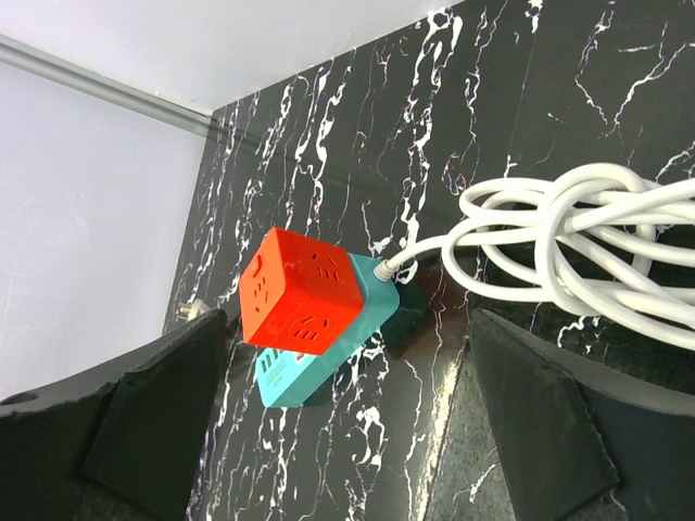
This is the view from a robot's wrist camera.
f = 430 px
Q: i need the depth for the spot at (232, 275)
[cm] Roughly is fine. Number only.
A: 54
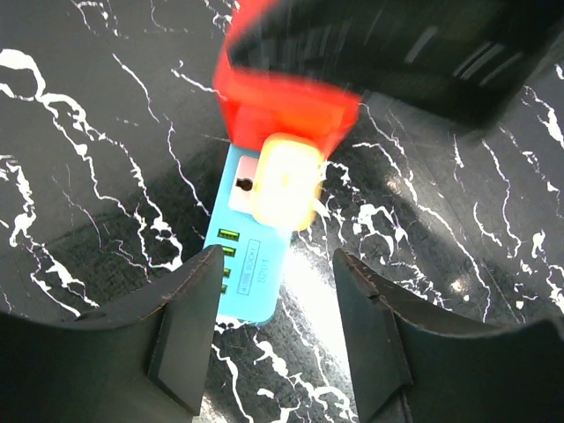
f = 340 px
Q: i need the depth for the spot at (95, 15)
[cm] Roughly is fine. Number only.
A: 23
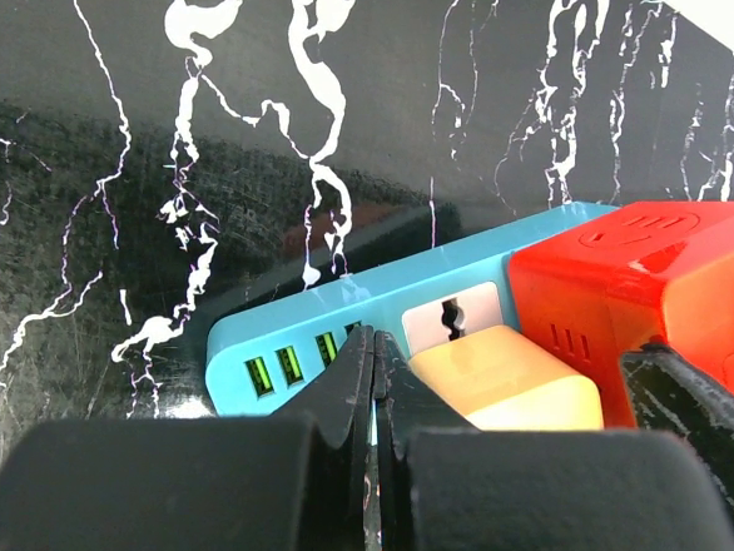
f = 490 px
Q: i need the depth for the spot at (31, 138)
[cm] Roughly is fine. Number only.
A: 14
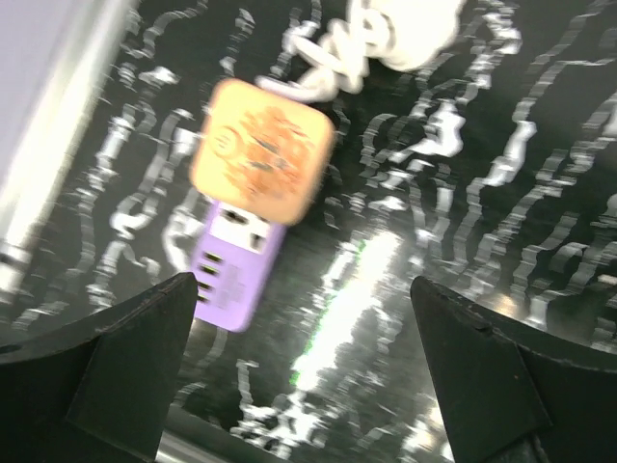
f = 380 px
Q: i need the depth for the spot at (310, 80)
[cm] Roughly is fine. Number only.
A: 24
